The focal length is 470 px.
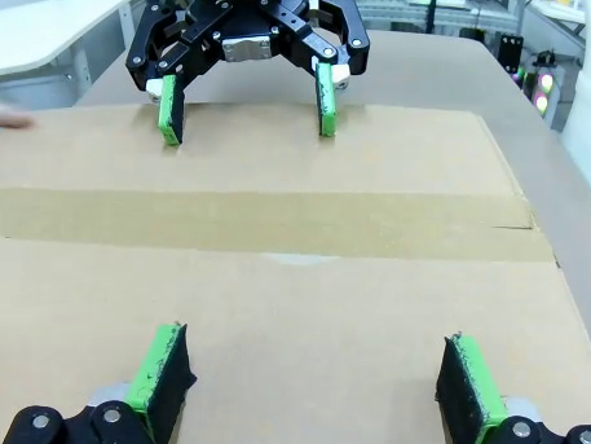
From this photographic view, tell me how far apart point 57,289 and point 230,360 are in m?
0.084

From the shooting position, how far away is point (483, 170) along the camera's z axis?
243mm

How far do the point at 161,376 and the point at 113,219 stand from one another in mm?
125

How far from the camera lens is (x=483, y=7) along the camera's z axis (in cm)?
144.7

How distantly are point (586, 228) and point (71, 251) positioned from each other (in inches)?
15.92

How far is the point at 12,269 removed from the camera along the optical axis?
187 mm

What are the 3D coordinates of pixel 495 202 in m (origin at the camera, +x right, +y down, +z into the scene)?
(0.101, -0.010, 0.222)

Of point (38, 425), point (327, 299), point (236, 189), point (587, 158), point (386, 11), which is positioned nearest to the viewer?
point (38, 425)

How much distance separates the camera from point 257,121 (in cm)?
28.8

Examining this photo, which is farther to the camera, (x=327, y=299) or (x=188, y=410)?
(x=327, y=299)

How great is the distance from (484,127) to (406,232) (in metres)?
0.122

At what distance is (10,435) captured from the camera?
79 millimetres

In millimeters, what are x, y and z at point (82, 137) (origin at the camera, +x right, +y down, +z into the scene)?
(-138, -55, 280)

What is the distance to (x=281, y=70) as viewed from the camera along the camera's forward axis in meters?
0.612

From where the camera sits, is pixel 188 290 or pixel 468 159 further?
pixel 468 159

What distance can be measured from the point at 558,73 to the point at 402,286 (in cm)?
220.5

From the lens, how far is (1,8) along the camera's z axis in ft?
4.766

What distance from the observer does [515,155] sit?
0.454 m

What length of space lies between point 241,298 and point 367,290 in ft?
0.163

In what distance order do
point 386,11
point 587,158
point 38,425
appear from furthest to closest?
point 386,11
point 587,158
point 38,425

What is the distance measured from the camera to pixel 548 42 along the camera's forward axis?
1.989 meters

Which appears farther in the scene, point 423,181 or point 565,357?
point 423,181

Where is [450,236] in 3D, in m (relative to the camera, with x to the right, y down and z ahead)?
(0.070, 0.006, 0.204)
